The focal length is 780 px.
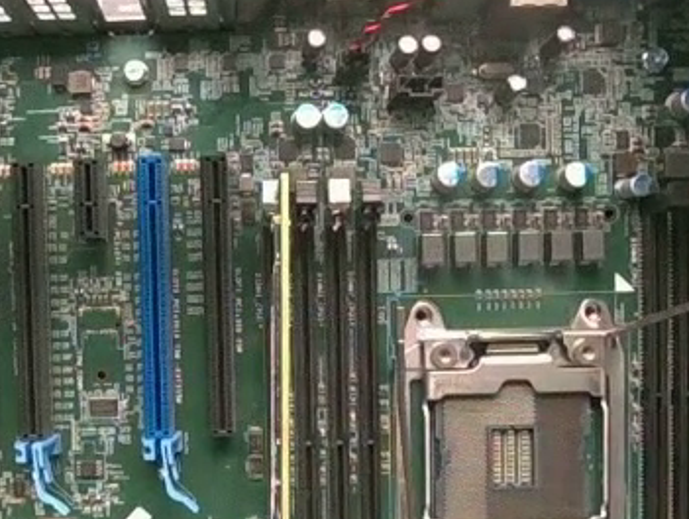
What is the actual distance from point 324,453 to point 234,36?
0.141 meters

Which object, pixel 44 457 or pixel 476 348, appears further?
pixel 476 348

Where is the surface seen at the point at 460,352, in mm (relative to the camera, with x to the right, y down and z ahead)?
(37, 31, 259)

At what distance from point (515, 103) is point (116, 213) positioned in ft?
0.448

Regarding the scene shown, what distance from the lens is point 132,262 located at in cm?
25.1

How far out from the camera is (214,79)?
258mm

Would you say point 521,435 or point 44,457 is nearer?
point 44,457

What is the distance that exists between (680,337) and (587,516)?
0.066m

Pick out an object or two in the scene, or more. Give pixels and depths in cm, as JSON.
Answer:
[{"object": "CPU socket", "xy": [513, 449], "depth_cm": 26.1}]

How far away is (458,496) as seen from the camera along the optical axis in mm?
257

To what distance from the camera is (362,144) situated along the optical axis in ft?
0.862

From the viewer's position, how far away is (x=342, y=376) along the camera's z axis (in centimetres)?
25.5

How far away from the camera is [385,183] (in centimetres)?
26.3

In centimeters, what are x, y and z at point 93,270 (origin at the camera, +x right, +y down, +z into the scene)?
(-8.3, 0.3, 24.9)

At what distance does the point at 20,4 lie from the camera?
227mm

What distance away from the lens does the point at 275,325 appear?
0.253 m

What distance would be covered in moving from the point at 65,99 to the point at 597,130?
0.579 ft
